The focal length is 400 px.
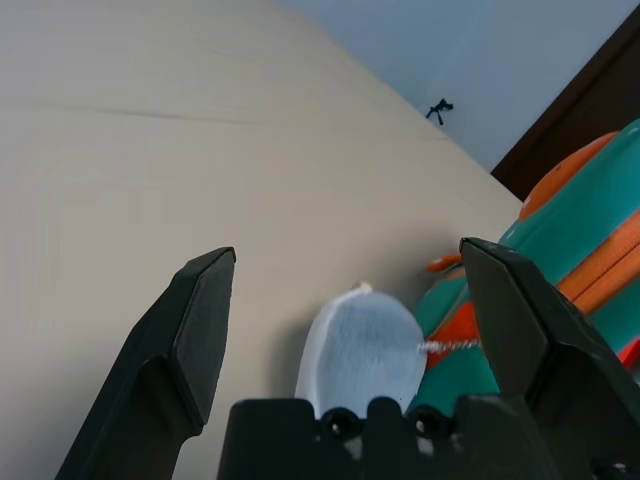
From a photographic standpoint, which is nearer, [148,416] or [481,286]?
[148,416]

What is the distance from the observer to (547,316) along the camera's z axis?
80 millimetres

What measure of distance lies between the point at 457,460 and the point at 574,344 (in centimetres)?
3.5

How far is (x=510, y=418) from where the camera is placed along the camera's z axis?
0.061 m

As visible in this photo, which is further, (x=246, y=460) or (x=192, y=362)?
(x=192, y=362)

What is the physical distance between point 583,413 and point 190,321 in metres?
0.079

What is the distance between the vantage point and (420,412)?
2.51 inches

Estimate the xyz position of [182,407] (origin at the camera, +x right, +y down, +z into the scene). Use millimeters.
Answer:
(-29, 35, 84)

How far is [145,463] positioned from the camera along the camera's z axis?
0.242 ft

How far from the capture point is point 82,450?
0.062m

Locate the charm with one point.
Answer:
[360,350]

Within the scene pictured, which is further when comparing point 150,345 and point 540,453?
point 150,345

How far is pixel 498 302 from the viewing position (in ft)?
0.319

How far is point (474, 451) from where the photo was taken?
0.186 feet

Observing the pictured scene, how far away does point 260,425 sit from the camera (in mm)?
63

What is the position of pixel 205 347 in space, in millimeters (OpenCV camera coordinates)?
(-27, 25, 94)

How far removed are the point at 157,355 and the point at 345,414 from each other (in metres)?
0.038

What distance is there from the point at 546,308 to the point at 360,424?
48 mm
